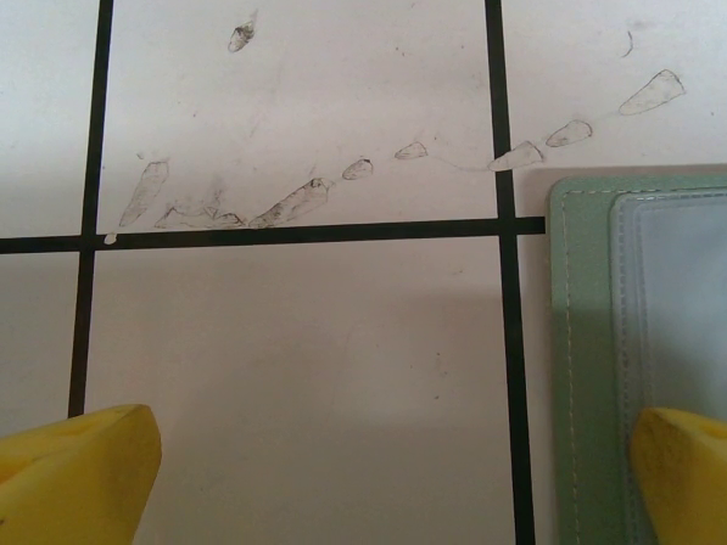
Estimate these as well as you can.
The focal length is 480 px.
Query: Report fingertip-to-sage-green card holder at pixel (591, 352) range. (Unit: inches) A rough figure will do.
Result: 2
